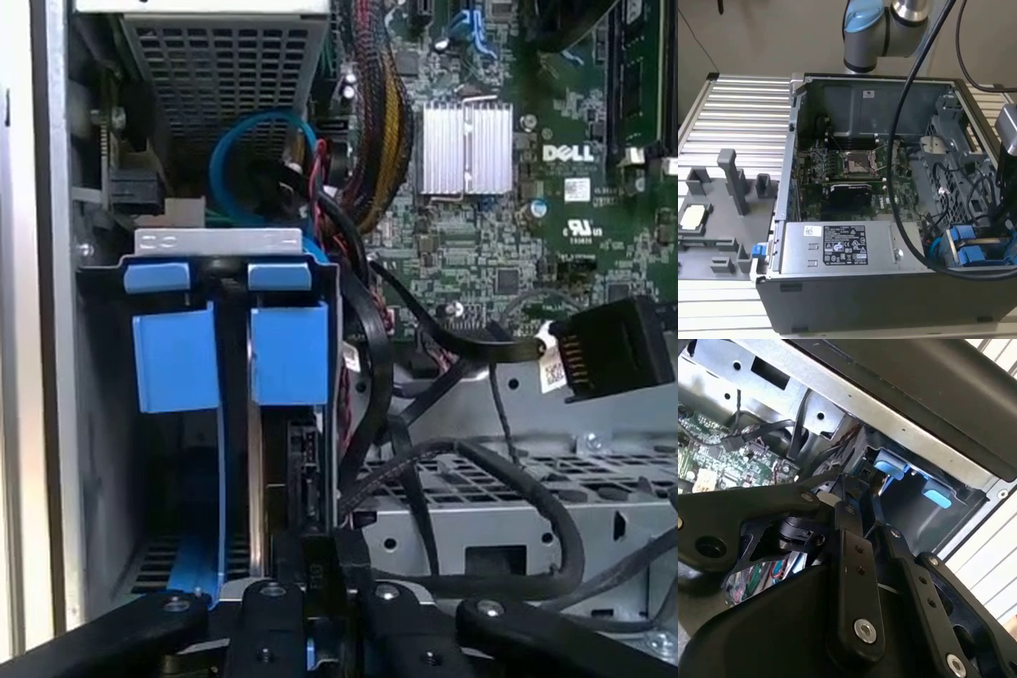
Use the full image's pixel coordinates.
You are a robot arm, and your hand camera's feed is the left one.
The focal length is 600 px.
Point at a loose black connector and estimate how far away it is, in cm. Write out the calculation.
Pixel: (608, 352)
Opposite edges: (602, 305), (623, 393)
Span in pixels = sqrt((623 - 602)^2 + (393 - 305)^2) = 90 px
Actual span: about 1.4 cm
Depth = focal length * actual span / span in pixels = 600 * 1.4 / 90 = 9.3 cm
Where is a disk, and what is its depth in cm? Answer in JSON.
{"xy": [286, 352], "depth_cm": 16.1}
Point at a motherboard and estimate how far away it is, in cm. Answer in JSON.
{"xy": [510, 196], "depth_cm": 29.5}
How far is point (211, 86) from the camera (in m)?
0.185
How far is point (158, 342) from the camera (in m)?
0.159
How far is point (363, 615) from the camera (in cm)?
11.2
